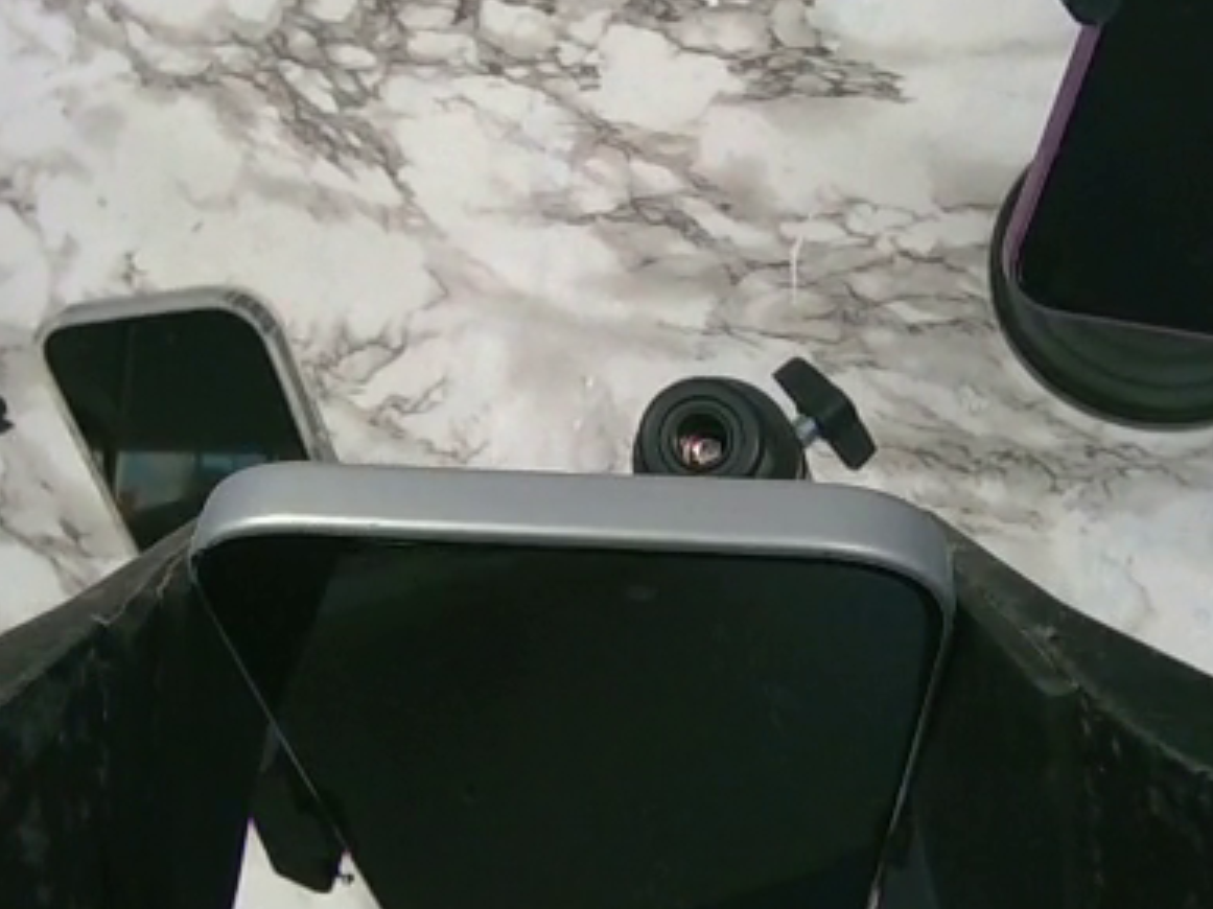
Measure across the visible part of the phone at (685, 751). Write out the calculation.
Physical size ~ 7.1 cm
Edges: (270, 737), (915, 759)
Size in the image = sqrt((915 - 270)**2 + (759 - 737)**2) = 645 px
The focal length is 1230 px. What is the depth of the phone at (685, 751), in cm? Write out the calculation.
Depth = focal length * physical size / size in the image = 1230 * 7.1 / 645 = 13.5 cm
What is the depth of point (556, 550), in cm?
10.5
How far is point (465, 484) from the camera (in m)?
0.109
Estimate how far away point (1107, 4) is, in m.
0.211
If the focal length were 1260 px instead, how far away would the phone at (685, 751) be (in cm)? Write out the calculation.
Depth = focal length * physical size / size in the image = 1260 * 7.1 / 645 = 13.9 cm
